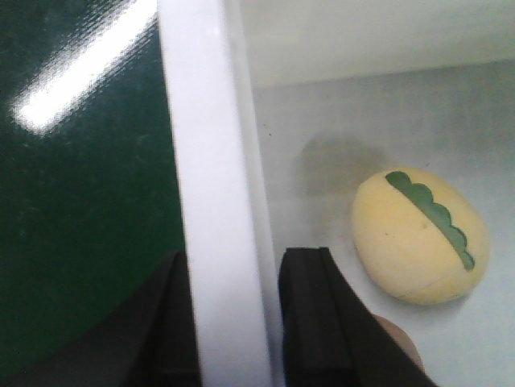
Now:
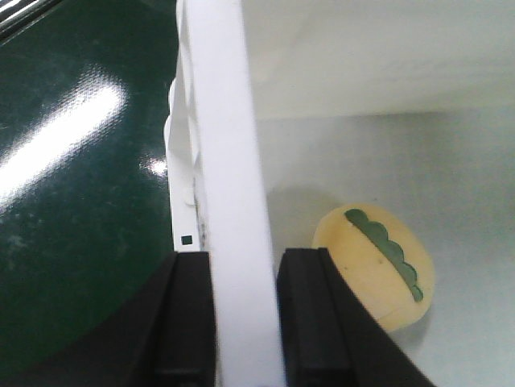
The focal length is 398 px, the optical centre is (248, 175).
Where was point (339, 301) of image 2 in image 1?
on the gripper
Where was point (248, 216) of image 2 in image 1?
moved
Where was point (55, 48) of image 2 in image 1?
out of view
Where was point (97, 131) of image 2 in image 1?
[120, 56]
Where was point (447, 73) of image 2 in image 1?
out of view
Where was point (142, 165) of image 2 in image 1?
hidden
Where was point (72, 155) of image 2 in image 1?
[88, 90]
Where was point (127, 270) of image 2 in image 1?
[161, 246]
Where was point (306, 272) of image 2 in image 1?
on the gripper
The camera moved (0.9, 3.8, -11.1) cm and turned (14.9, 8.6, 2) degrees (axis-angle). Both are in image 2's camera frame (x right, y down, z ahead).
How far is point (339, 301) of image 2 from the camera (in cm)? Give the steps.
Same point in image 1: it moves with the camera, so can't triangulate
Depth ≈ 8.5 cm
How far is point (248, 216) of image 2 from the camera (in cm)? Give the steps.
Same point in image 1: it moved, so can't triangulate
Depth ≈ 9.6 cm
